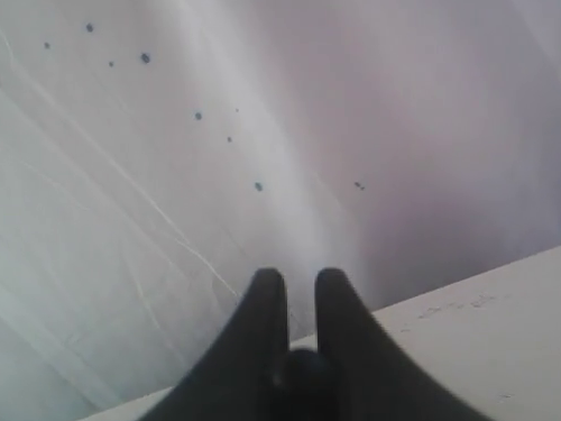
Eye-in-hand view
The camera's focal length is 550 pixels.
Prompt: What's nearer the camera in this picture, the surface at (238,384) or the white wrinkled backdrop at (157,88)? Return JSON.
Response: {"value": "surface at (238,384)"}

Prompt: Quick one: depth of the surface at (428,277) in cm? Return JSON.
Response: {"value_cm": 63.3}

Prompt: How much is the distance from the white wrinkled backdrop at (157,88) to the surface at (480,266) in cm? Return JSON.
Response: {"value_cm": 40.0}

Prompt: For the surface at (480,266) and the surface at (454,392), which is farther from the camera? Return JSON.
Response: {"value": "surface at (480,266)"}

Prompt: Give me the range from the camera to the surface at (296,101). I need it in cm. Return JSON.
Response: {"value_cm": 55.5}

